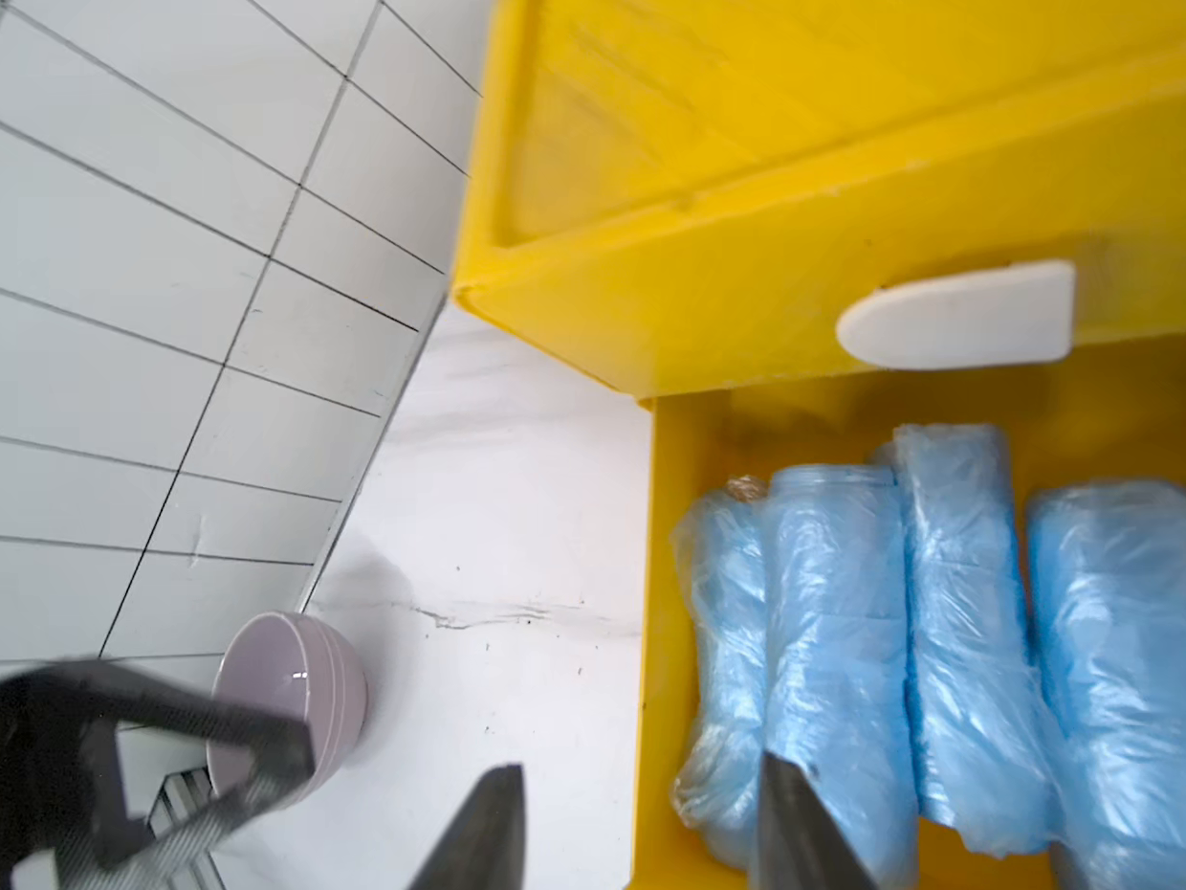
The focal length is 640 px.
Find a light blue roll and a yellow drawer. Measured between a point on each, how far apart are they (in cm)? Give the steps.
Light blue roll: pixel (836, 723), depth ≈ 16.6 cm
Yellow drawer: pixel (836, 77), depth ≈ 10.3 cm
Gap in the image plane ≈ 12.4 cm
Depth gap = 16.6 - 10.3 = 6.3 cm
Straight-line distance = √(gap in the image plane² + depth gap²) = √(12.4² + 6.3²) = 13.9 cm
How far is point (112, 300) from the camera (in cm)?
41.6
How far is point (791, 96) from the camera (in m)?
0.107
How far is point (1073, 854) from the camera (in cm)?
15.8
